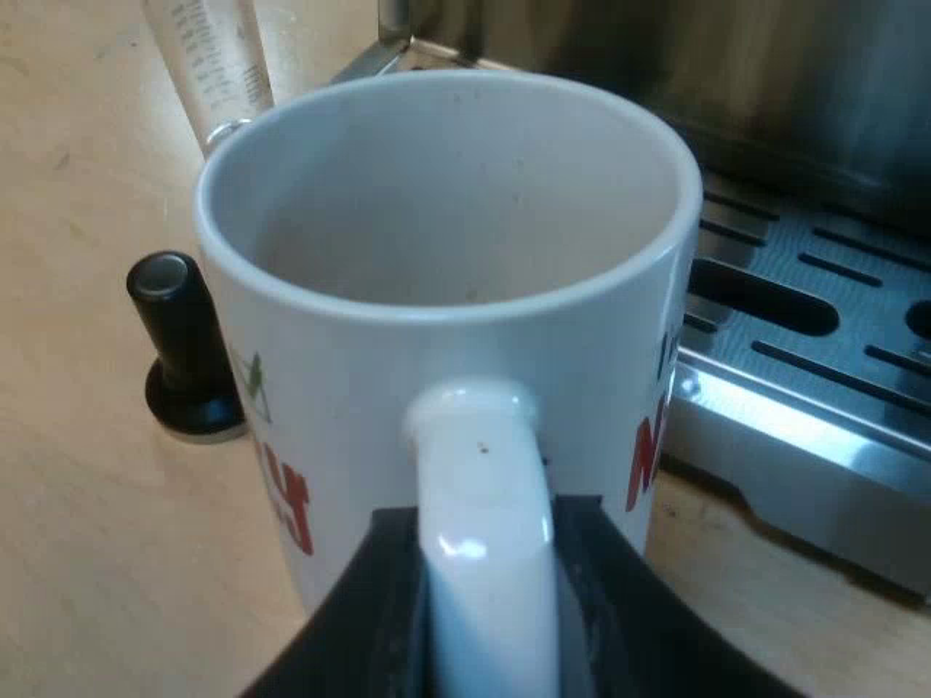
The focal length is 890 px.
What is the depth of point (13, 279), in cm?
40.9
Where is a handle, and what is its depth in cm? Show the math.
Location: (483, 498)
Edge pixels: (422, 548), (552, 533)
Span in the image = √((552 - 422)² + (548 - 533)²) = 131 px
Actual span ≈ 1.5 cm
Depth = focal length × actual span / span in the image = 890 × 1.5 / 131 = 10.2 cm
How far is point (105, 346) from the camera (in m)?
0.38
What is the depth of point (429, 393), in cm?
12.2
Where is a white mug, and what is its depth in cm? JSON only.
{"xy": [447, 253], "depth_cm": 19.2}
